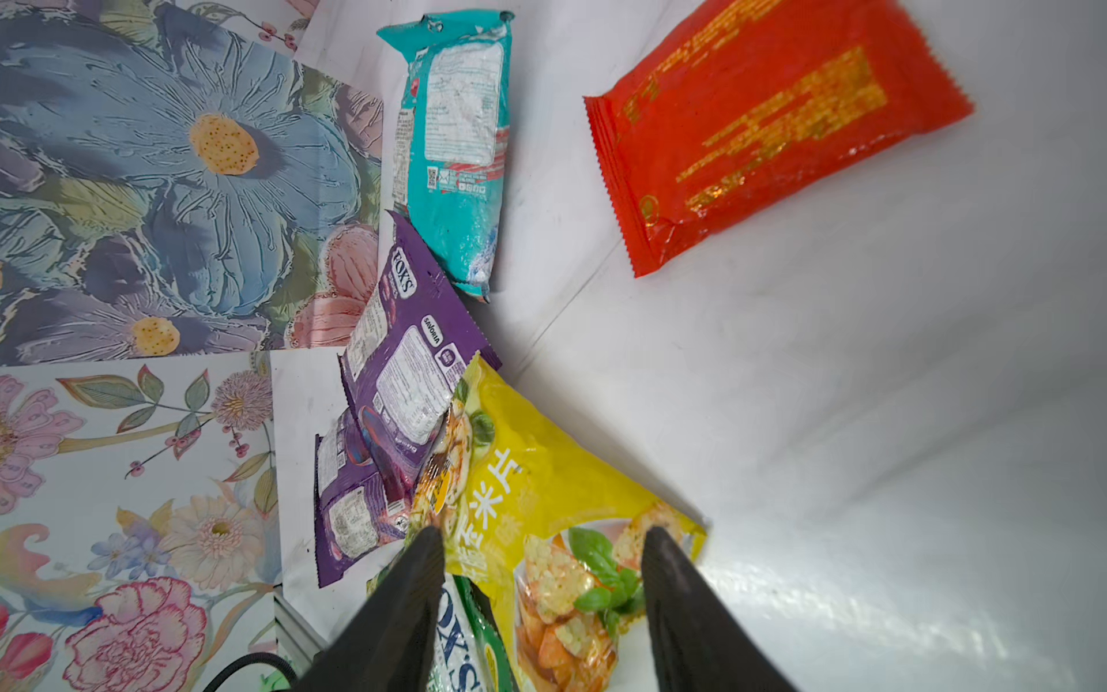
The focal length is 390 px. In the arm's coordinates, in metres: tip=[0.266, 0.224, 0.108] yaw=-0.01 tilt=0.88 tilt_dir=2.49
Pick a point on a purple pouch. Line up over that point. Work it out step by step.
Purple pouch: at (417, 339)
Going straight down, the gripper lands at: (690, 457)
Offset right in the picture ≈ -0.161 m
Offset up in the picture ≈ 0.045 m
Picture right, in the arm's axes = (cos(yaw), sin(yaw)) = (cos(-0.01), sin(-0.01)) = (1.000, -0.010)
Picture up, in the arm's axes = (-sin(yaw), cos(yaw)) = (0.010, 1.000)
Move = offset right × picture right + offset up × picture up = -0.161 × (1.000, -0.010) + 0.045 × (0.010, 1.000) = (-0.161, 0.047) m
New position = tip + move = (0.266, 0.224) + (-0.161, 0.047) = (0.105, 0.271) m
Length of the move = √((-0.161)² + 0.047²) = 0.168 m
Lined up before the move (within 0.02 m)? 0.168 ≥ 0.02, so no
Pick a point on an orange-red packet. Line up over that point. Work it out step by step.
Orange-red packet: at (774, 90)
Going straight down, the gripper lands at: (690, 457)
Offset right in the picture ≈ 0.036 m
Offset up in the picture ≈ 0.124 m
Picture right, in the arm's axes = (cos(yaw), sin(yaw)) = (cos(-0.01), sin(-0.01)) = (1.000, -0.010)
Picture up, in the arm's axes = (-sin(yaw), cos(yaw)) = (0.010, 1.000)
Move = offset right × picture right + offset up × picture up = 0.036 × (1.000, -0.010) + 0.124 × (0.010, 1.000) = (0.037, 0.124) m
New position = tip + move = (0.266, 0.224) + (0.037, 0.124) = (0.303, 0.348) m
Length of the move = √(0.037² + 0.124²) = 0.129 m
Lined up before the move (within 0.02 m)? 0.129 ≥ 0.02, so no
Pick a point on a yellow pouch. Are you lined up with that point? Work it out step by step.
Yellow pouch: at (543, 520)
Going straight down, the gripper lands at: (690, 457)
Offset right in the picture ≈ -0.048 m
Offset up in the picture ≈ -0.026 m
Picture right, in the arm's axes = (cos(yaw), sin(yaw)) = (cos(-0.01), sin(-0.01)) = (1.000, -0.010)
Picture up, in the arm's axes = (-sin(yaw), cos(yaw)) = (0.010, 1.000)
Move = offset right × picture right + offset up × picture up = -0.048 × (1.000, -0.010) + (-0.026) × (0.010, 1.000) = (-0.048, -0.026) m
New position = tip + move = (0.266, 0.224) + (-0.048, -0.026) = (0.218, 0.198) m
Length of the move = √((-0.048)² + (-0.026)²) = 0.055 m
Lined up (within 0.02 m)? 0.055 ≥ 0.02, so no
